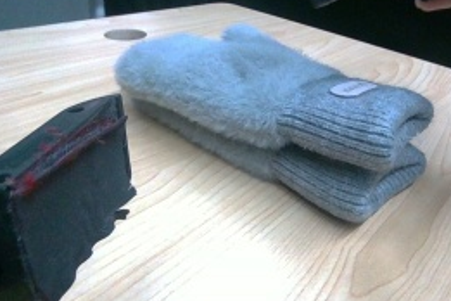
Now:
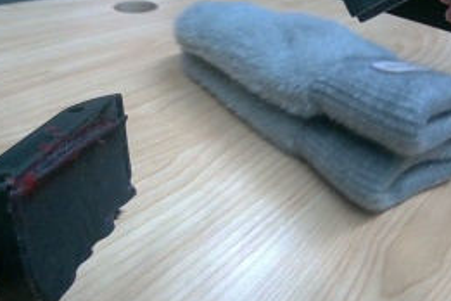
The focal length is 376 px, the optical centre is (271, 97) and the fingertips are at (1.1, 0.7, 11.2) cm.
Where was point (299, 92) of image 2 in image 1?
[267, 128]
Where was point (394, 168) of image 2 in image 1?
[371, 181]
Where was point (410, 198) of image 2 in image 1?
[383, 205]
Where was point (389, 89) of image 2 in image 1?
[356, 116]
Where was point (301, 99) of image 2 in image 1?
[270, 134]
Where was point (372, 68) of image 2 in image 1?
[332, 94]
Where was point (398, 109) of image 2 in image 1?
[369, 135]
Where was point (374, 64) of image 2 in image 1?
[332, 90]
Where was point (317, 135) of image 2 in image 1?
[292, 160]
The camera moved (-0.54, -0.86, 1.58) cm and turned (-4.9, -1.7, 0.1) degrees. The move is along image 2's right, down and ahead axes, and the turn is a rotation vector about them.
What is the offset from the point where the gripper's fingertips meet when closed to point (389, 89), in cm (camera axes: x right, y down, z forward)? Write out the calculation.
Same point in image 1: (356, 116)
Lens distortion: small
Corrected for the turn = (356, 116) rotated by (4.9, 1.7, -0.1) degrees = (368, 84)
Shift in x = 368 - 389 = -21 px
Pixels from centre = 368 - 271 = 97 px
Depth = (focal length * move right - pixels from centre * move ahead) / shift = (376 * (-0.54) - 97 * 1.58) / (-21) = (-203.04 - 153.26) / (-21) = -356.3 / (-21) = 17.0 cm
Right of the camera = (x - centre x) * depth / focal length = (389 - 271) * 17.0 / 376 = 5.3 cm
Down from the camera = (y - centre y) * depth / focal length = (89 - 97) * 17.0 / 376 = -0.4 cm
From the fingertips = (right, down, depth) - fingertips = (5.3, -0.4, 17.0) - (1.1, 0.7, 11.2) = (4.2, -1.1, 5.8) cm
Between the fingers? no
